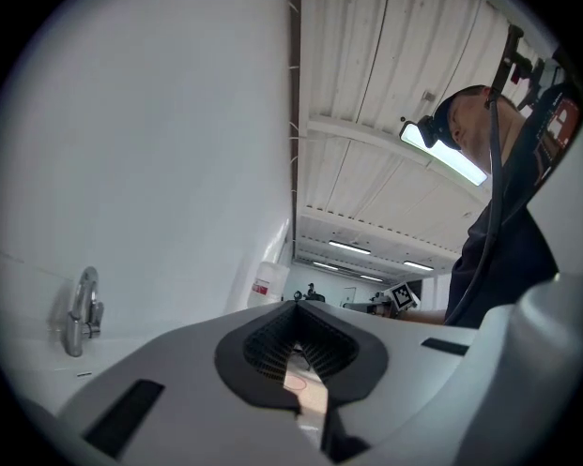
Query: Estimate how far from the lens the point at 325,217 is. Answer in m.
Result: ~3.09 m
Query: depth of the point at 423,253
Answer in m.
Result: ~3.31 m
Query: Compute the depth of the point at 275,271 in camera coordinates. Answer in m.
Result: ~1.11 m
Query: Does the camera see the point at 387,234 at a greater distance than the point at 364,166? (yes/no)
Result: Yes
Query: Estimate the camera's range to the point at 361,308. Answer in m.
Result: ~0.34 m
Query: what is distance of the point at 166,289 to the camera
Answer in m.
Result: ~0.47 m
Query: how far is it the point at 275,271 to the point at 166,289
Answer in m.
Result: ~0.76 m
